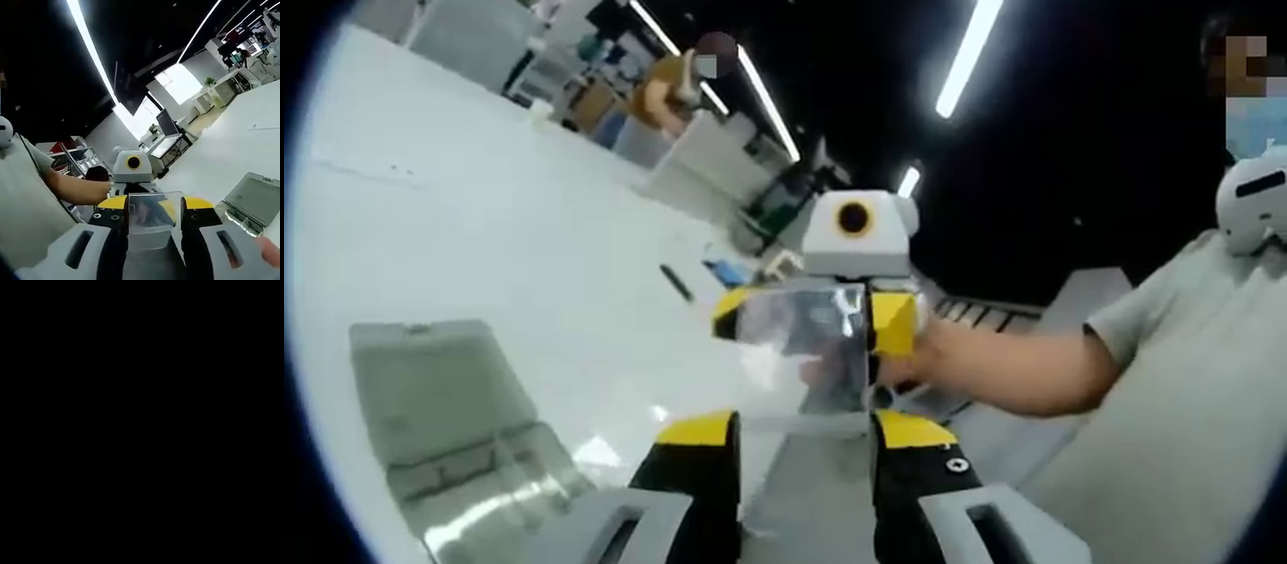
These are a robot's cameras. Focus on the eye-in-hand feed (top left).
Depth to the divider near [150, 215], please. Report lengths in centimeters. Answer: around 9.4 cm
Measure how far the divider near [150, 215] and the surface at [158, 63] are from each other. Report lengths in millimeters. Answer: around 5045 mm
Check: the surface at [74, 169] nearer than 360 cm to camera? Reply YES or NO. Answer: YES
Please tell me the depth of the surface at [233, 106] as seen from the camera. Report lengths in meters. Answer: around 0.793 m
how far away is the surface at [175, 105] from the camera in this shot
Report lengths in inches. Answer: around 188.0 in
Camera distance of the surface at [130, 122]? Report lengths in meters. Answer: around 4.636 m
